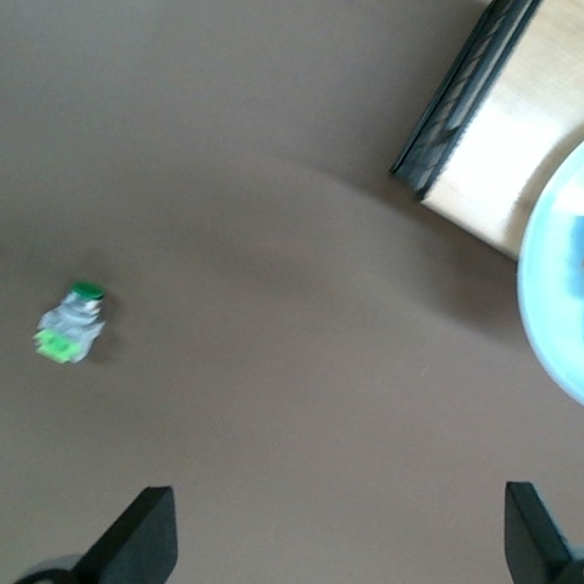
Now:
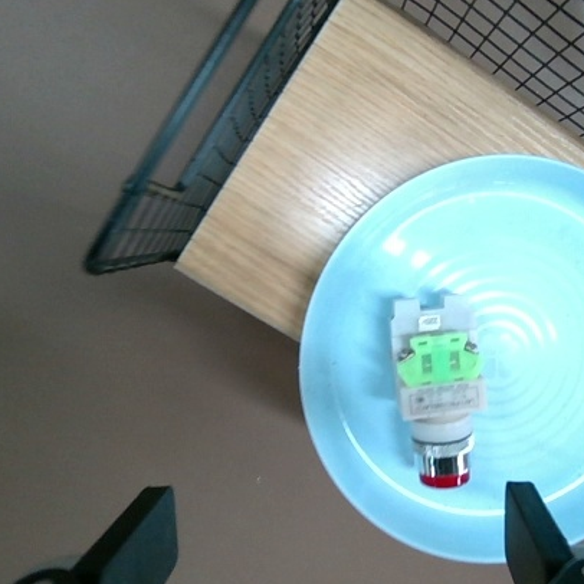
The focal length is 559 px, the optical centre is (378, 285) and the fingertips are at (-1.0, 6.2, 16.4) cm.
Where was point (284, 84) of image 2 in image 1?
[511, 44]
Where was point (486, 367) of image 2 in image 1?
out of view
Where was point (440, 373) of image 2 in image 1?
out of view
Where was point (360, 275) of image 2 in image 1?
[564, 200]
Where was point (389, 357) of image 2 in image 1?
[583, 264]
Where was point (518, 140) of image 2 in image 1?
out of view
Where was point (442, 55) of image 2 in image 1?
out of view
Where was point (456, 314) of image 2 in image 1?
out of view
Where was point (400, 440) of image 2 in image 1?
out of view
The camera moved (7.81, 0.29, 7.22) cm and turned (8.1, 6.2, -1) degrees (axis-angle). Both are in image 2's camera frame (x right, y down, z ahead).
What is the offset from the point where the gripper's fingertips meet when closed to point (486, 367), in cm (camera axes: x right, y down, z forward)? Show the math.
In image 1: out of view, so can't triangulate
Depth by eye ~ 26.8 cm
Right of the camera = (x - centre x) * depth / focal length = (486 - 378) * 26.8 / 559 = 5.2 cm
Down from the camera = (y - centre y) * depth / focal length = (367 - 285) * 26.8 / 559 = 3.9 cm
From the fingertips = (right, down, depth) - fingertips = (5.2, 3.9, 26.8) - (-1.0, 6.2, 16.4) = (6.2, -2.3, 10.4) cm
If I closed now, would that point be between the fingertips? no
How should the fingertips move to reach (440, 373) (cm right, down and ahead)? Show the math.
In image 1: out of view, so can't triangulate
Depth by eye ~ 23.5 cm
Right of the camera = (x - centre x) * depth / focal length = (440 - 378) * 23.5 / 559 = 2.6 cm
Down from the camera = (y - centre y) * depth / focal length = (373 - 285) * 23.5 / 559 = 3.7 cm
From the fingertips = (right, down, depth) - fingertips = (2.6, 3.7, 23.5) - (-1.0, 6.2, 16.4) = (3.6, -2.5, 7.1) cm
If I closed now, would that point be between the fingertips? no
